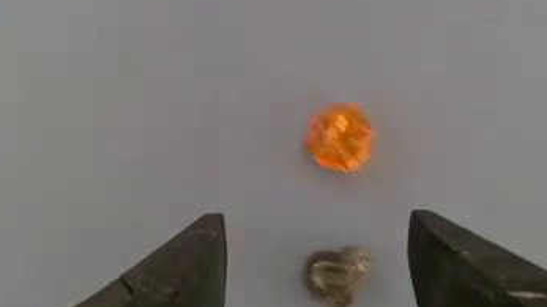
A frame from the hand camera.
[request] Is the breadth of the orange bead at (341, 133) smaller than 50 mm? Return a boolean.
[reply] true
